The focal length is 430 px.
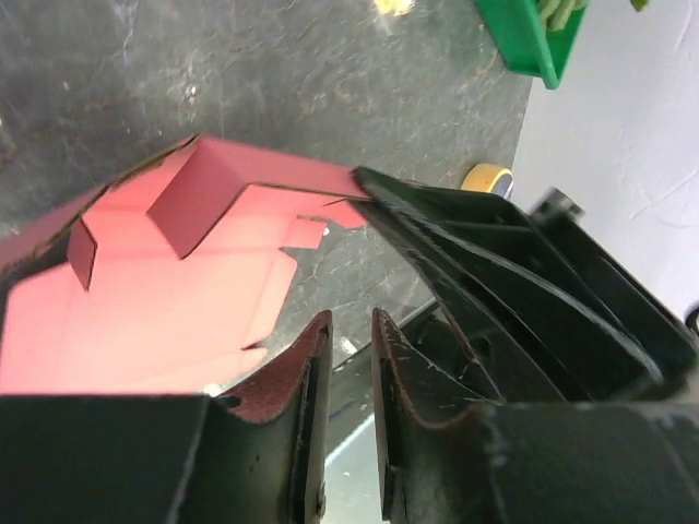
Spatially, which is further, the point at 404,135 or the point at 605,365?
the point at 404,135

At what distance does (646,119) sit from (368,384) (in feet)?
1.75

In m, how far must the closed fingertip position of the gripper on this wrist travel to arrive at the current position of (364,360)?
0.33

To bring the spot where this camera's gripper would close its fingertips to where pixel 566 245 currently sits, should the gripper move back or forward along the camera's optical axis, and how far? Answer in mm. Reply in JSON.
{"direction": "forward", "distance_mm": 30}

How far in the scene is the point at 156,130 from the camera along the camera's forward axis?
203 mm

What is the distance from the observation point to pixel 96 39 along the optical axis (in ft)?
0.56

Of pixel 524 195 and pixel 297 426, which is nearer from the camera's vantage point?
pixel 297 426

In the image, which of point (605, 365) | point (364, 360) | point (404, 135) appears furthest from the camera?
point (364, 360)

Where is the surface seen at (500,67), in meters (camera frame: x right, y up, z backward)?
(0.176, 0.239, -0.519)

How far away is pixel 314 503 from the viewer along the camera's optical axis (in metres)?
0.10

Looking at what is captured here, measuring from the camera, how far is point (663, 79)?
0.58 m

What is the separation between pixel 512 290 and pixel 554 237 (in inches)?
1.91

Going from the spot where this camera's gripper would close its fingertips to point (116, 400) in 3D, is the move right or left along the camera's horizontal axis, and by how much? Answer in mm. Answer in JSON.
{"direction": "left", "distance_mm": 17}

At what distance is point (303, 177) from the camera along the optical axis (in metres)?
0.14

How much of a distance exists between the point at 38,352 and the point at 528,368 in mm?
205

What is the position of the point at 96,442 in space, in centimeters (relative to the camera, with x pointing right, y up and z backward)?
(-1.9, -1.3, -3.1)

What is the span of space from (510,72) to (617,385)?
0.52m

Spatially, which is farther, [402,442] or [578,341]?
[578,341]

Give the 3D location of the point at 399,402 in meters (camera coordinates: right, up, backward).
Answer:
(0.008, -0.025, -0.076)

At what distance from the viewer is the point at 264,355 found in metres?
0.33

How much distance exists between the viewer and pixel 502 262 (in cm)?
15.3

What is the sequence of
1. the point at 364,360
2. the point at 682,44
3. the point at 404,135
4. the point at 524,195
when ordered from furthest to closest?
the point at 524,195, the point at 682,44, the point at 364,360, the point at 404,135

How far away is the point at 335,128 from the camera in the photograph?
1.007 feet

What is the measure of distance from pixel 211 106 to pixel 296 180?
118 millimetres

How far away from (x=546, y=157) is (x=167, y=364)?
63.9 cm

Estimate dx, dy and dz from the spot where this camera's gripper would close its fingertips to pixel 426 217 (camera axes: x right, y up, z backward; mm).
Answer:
(28, 36, -10)

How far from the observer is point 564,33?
515 mm
